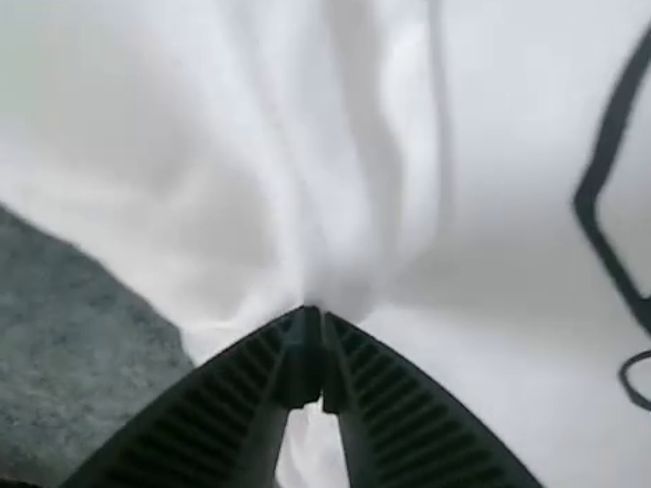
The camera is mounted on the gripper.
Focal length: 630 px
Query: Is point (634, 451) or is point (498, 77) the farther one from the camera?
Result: point (634, 451)
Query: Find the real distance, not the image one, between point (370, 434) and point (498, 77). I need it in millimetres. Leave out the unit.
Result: 63
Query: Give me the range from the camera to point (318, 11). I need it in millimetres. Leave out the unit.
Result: 108
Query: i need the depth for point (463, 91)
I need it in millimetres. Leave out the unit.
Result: 109
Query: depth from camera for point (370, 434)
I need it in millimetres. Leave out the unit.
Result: 98
